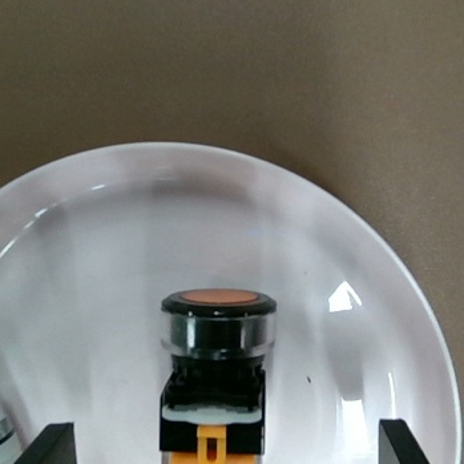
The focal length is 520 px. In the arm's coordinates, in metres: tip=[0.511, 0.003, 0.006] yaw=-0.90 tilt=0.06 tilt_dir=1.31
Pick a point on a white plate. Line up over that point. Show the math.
White plate: at (35, 301)
Where the gripper would land: (227, 430)
Gap right in the picture ≈ -0.066 m
Gap up in the picture ≈ 0.039 m
Picture right, in the arm's axes = (cos(yaw), sin(yaw)) = (cos(-0.90), sin(-0.90)) = (0.622, -0.783)
Picture up, in the arm's axes = (-sin(yaw), cos(yaw)) = (0.783, 0.622)
Move = gap right × picture right + gap up × picture up = -0.066 × (0.622, -0.783) + 0.039 × (0.783, 0.622) = (-0.011, 0.076) m
Target = tip + move = (0.511, 0.003) + (-0.011, 0.076) = (0.500, 0.079) m
Distance to move = √((-0.011)² + 0.076²) = 0.077 m
Already lined up (within 0.02 m)? 0.077 ≥ 0.02, so no
